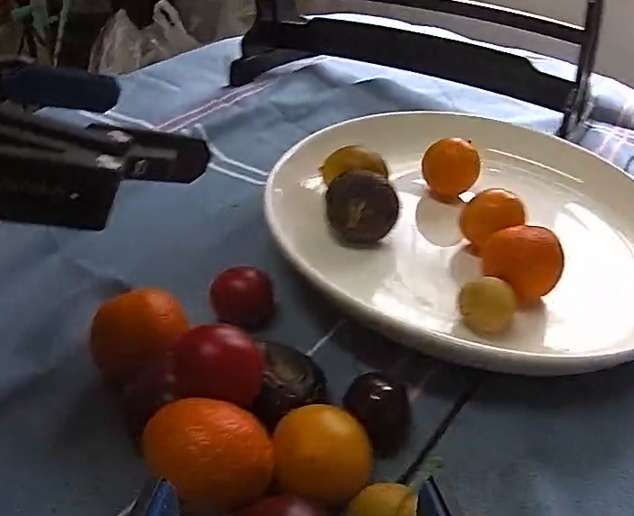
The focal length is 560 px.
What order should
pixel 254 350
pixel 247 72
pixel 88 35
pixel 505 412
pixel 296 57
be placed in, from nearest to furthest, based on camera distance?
pixel 254 350
pixel 505 412
pixel 247 72
pixel 296 57
pixel 88 35

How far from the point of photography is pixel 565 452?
0.670 feet

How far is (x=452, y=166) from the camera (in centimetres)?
34.2

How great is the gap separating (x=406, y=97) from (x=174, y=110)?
223mm

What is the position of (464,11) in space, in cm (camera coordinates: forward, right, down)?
(46.8, 13.6, -23.3)

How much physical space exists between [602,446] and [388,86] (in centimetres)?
42.4

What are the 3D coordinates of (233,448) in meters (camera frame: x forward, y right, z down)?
(0.156, -0.025, 0.056)

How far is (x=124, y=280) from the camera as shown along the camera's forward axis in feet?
0.955

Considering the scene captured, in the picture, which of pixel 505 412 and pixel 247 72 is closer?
pixel 505 412

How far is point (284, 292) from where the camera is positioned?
11.35 inches

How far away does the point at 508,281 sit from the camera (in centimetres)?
25.9

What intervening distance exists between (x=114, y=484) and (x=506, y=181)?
0.315 meters

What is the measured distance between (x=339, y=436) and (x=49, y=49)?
2098 mm

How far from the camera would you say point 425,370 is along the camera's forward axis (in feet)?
0.800

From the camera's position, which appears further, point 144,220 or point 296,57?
point 296,57

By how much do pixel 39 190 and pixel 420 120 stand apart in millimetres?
321

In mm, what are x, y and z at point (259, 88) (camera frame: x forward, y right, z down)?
(536, -56, -171)

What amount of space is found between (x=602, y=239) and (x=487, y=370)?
0.477ft

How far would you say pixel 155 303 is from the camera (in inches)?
8.93

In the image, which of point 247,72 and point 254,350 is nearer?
point 254,350

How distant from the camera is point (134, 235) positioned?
1.087ft

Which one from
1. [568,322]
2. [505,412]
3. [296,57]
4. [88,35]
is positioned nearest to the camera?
[505,412]

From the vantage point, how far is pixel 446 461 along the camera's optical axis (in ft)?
0.668
